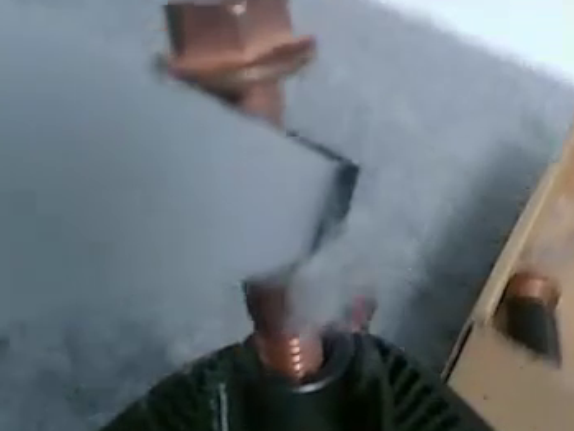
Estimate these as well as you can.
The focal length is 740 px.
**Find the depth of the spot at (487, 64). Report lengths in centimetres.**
45.4 cm

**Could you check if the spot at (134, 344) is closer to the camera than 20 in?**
Yep

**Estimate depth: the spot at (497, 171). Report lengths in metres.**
0.359 m

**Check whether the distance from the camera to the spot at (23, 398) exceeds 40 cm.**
Nope

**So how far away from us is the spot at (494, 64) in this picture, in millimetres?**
453 mm

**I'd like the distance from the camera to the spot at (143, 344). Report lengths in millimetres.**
242 mm

